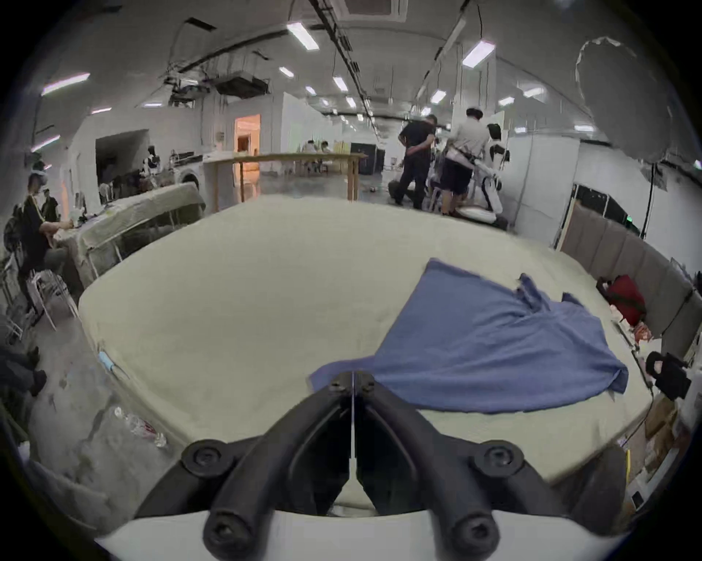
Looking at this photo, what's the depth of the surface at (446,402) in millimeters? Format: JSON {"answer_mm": 194}
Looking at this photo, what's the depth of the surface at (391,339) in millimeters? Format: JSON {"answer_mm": 275}
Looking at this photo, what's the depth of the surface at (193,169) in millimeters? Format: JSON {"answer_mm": 1718}
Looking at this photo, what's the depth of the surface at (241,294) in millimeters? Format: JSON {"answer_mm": 335}
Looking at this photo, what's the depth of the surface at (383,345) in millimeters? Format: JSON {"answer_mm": 265}
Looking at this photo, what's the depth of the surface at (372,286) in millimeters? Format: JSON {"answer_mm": 386}
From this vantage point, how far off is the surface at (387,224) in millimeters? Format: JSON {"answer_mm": 755}
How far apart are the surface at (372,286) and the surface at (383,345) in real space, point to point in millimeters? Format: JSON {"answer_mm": 142}
